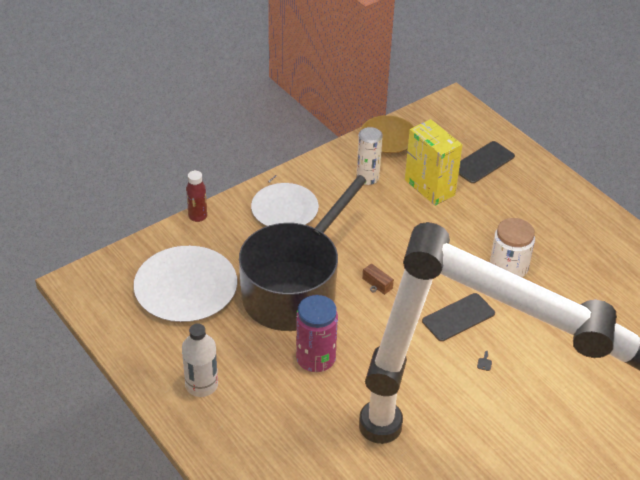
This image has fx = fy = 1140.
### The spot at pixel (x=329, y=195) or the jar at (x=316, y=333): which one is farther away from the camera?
The spot at pixel (x=329, y=195) is farther.

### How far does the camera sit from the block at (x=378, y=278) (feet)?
Estimated at 7.8 ft.

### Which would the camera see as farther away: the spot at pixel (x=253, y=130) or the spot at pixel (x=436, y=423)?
The spot at pixel (x=253, y=130) is further away.

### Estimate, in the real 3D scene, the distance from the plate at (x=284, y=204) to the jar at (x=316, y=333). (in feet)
Close to 1.6 ft.

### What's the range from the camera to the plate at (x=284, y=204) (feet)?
Maybe 8.4 ft.

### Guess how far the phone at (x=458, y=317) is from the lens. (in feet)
Its depth is about 7.7 ft.

